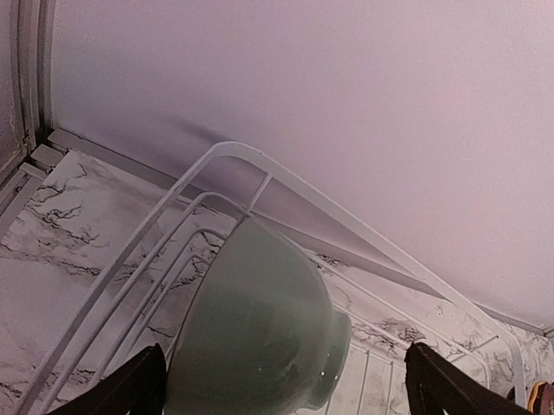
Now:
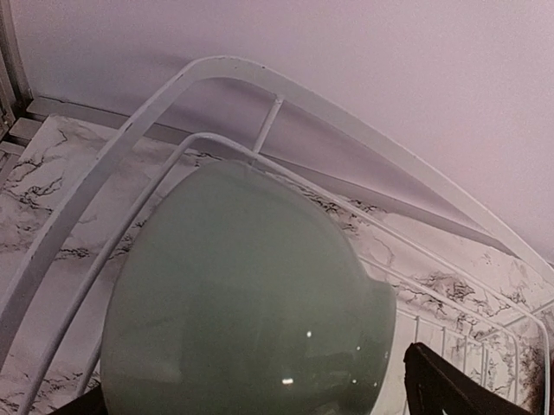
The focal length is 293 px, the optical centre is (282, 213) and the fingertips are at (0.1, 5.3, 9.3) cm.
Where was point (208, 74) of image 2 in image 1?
[222, 153]
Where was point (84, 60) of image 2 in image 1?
[109, 108]
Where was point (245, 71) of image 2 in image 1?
[247, 153]
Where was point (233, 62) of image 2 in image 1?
[240, 147]
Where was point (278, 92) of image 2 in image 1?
[269, 171]
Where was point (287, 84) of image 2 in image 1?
[277, 167]
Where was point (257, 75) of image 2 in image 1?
[255, 157]
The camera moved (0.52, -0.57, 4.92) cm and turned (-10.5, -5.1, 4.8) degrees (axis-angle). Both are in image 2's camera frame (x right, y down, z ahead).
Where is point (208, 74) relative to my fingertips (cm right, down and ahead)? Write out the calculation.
In image 1: (222, 153)
Lens distortion: too large to triangulate
Estimated depth ~ 9.8 cm
Right of the camera ~ -2.8 cm
Down from the camera ~ -5.2 cm
From the fingertips = (right, down, depth) - fingertips = (-2.8, -5.2, 9.8) - (0.1, 5.3, 9.3) = (-2.9, -10.5, 0.5) cm
Would closing now pinch that exact spot? no
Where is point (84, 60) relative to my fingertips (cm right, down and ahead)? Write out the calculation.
In image 1: (109, 108)
Lens distortion: too large to triangulate
Estimated depth ~ 17.1 cm
Right of the camera ~ -15.5 cm
Down from the camera ~ -12.1 cm
From the fingertips = (right, down, depth) - fingertips = (-15.5, -12.1, 17.1) - (0.1, 5.3, 9.3) = (-15.6, -17.4, 7.8) cm
Would closing now pinch that exact spot? no
